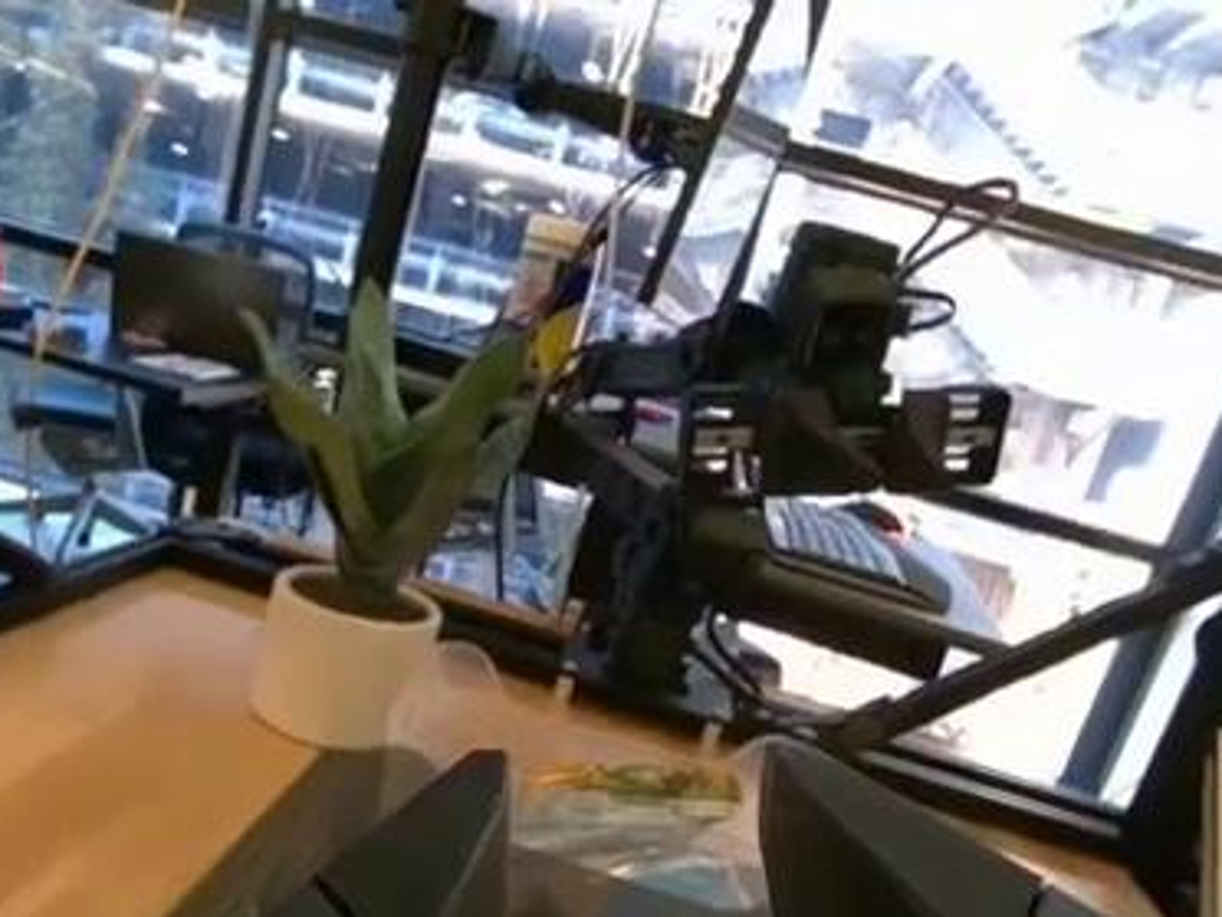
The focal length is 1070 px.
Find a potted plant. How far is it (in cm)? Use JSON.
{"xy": [395, 458], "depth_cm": 55.1}
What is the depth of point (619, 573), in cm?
78.5
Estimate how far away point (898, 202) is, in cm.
325.4
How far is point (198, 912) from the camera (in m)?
0.41
